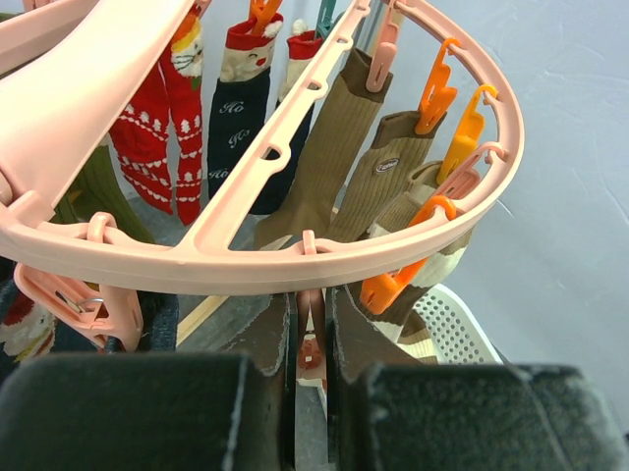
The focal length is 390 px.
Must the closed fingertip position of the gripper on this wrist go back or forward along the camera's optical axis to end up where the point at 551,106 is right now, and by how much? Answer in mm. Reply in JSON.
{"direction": "forward", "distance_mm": 340}

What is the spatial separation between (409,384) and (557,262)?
0.61m

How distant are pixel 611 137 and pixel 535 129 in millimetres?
88

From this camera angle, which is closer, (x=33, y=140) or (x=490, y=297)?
(x=33, y=140)

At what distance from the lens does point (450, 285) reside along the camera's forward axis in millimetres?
696

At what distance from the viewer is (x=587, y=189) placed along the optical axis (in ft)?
1.60

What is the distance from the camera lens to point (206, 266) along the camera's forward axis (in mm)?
107

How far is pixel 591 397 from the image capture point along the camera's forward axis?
33mm

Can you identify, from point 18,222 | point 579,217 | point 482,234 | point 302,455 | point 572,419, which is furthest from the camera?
point 482,234

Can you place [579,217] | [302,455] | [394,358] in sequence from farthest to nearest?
[579,217], [302,455], [394,358]

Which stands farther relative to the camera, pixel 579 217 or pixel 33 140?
pixel 579 217

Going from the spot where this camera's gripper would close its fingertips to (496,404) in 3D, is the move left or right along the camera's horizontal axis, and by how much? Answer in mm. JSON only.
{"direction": "right", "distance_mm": 17}

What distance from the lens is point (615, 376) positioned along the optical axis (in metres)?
0.53

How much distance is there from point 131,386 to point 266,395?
0.056ft

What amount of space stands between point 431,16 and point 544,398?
27.7 cm

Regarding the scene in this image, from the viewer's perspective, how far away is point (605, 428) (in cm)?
3.1

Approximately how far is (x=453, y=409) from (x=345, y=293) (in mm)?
88

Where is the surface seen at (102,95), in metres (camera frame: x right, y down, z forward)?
(-0.085, -0.055, 0.149)

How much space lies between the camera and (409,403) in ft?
0.11

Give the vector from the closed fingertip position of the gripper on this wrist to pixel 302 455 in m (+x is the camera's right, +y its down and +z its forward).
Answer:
(-0.019, 0.233, 0.290)

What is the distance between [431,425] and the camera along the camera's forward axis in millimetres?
31

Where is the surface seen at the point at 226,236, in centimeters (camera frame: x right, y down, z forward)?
(-3.0, 0.0, 12.4)

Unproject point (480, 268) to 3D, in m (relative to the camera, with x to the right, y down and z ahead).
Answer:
(0.267, 0.052, 0.640)

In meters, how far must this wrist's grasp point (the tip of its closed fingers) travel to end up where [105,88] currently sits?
0.11

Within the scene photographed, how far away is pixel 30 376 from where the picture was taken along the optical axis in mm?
34

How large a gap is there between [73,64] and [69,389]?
0.16 metres

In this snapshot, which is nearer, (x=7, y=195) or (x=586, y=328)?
(x=7, y=195)
